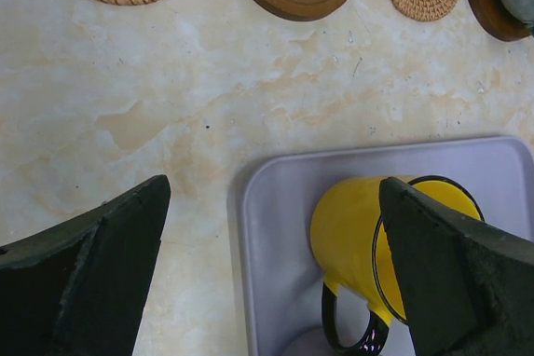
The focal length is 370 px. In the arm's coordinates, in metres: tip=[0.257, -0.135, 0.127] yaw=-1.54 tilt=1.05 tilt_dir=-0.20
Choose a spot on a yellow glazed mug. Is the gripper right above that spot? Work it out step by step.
Yellow glazed mug: pixel (349, 240)
Going straight down, the gripper lands at: (217, 188)
Gap right in the image: about 0.070 m
Gap up in the image: about -0.032 m
Image right, in the arm's axes = (cos(yaw), sin(yaw)) = (cos(-1.54), sin(-1.54)) = (0.031, -1.000)
Image up, in the arm's axes = (-sin(yaw), cos(yaw)) = (1.000, 0.031)
Move = gap right * image right + gap up * image up = 0.070 * (0.031, -1.000) + (-0.032) * (1.000, 0.031) = (-0.030, -0.071) m
New position = tip + move = (0.257, -0.135) + (-0.030, -0.071) = (0.227, -0.206) m
Length of the move = sqrt((-0.030)^2 + (-0.071)^2) = 0.077 m
Lined up (within 0.02 m)? 0.077 >= 0.02, so no
